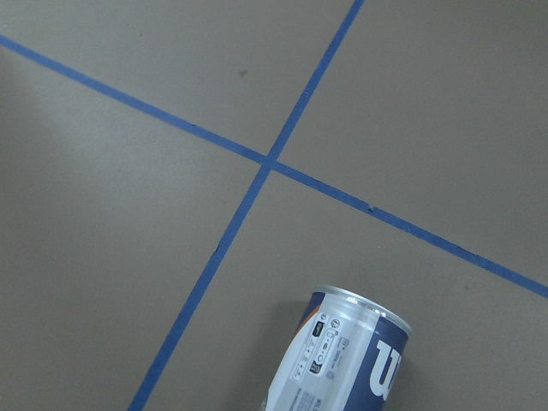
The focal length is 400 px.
Prompt: What is the distance between the spot at 20,310 and the spot at 402,296, measured point to point? I need it in centimeters. No need to be exact. Say it as you would aloud.
Response: thirty-one centimetres

Prompt: The spot at 425,182 and the spot at 264,149: distance? I need it in centimeters. No need to be exact. Say it as you would aloud.
Response: sixteen centimetres

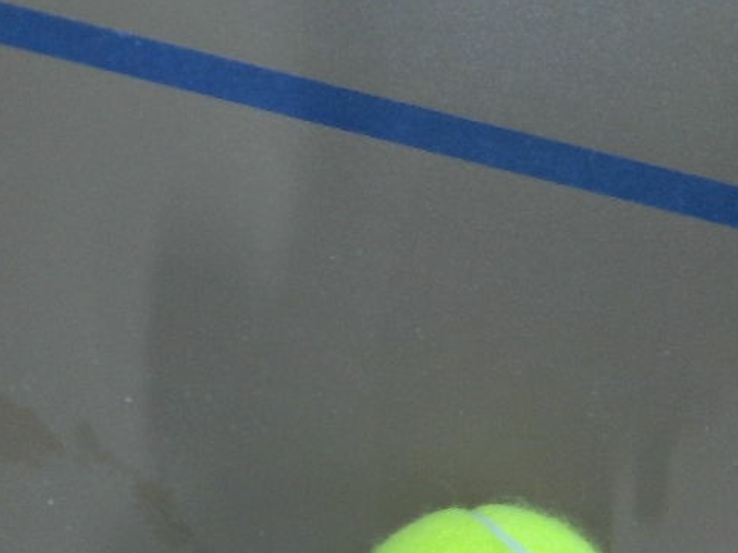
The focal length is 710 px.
Prompt: What is the distance between the spot at 185,306 and the spot at 203,200, measured point to point? I need it in centimeters. No need to be exact. Say it as you would aloud.
Response: three centimetres

Prompt: The spot at 265,446 and the spot at 681,40: distance? I need it in centimeters. No need to be exact. Say it as you would aloud.
Response: fifteen centimetres

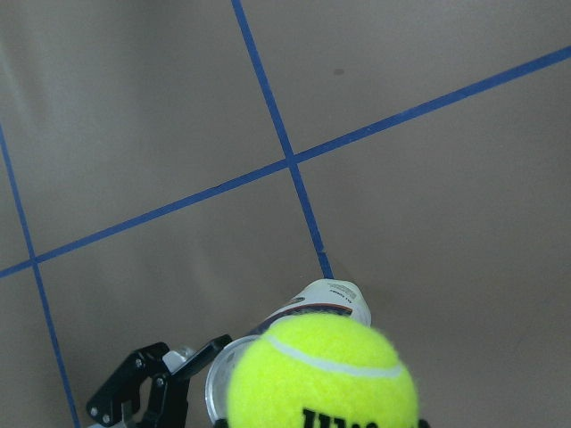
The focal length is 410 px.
Prompt: What is the distance between the spot at 407,58 and the spot at 541,170, measured point to point? I need it in centimeters. No need to be exact. Say it as you would aloud.
Response: sixteen centimetres

Prompt: The spot at 190,123 and the spot at 252,22: distance? I need it in centimeters. No need to be exact. Say it as you would aloud.
Response: thirteen centimetres

